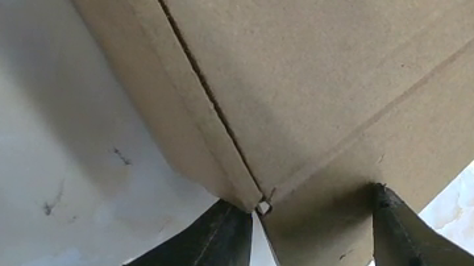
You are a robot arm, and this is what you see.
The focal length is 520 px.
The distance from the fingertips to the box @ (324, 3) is 5.8 centimetres.
